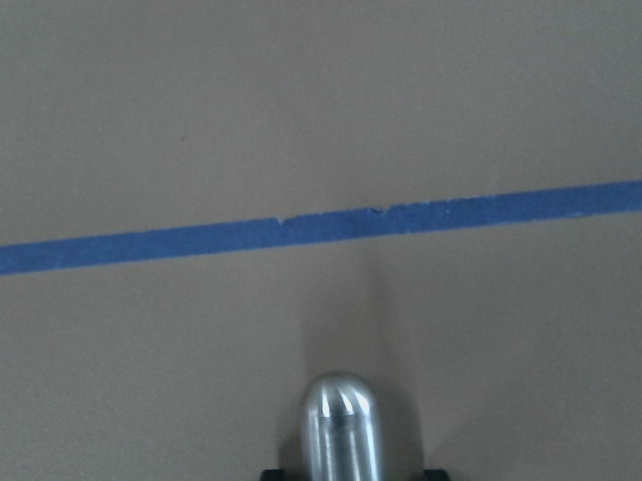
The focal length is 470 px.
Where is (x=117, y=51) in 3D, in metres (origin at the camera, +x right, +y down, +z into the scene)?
(-0.068, -0.064, 0.156)

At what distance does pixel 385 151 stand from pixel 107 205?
0.095 meters

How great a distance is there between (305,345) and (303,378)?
0.011m

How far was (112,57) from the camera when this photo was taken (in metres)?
0.156

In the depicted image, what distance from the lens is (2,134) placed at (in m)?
0.158

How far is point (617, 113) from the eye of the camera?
0.496 feet

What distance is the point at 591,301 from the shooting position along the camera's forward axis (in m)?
0.152

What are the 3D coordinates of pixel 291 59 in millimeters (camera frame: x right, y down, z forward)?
(-10, -61, 154)

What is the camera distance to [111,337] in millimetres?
158

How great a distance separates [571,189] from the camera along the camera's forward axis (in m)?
0.152

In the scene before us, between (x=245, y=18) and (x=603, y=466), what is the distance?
19.0cm

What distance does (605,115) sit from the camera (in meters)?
0.151

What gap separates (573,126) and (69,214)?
16.9 centimetres

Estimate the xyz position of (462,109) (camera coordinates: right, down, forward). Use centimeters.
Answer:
(4.6, -4.4, 15.3)

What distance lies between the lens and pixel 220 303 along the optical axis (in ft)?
0.513

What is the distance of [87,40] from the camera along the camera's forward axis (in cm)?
15.6

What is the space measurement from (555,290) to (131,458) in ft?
0.501
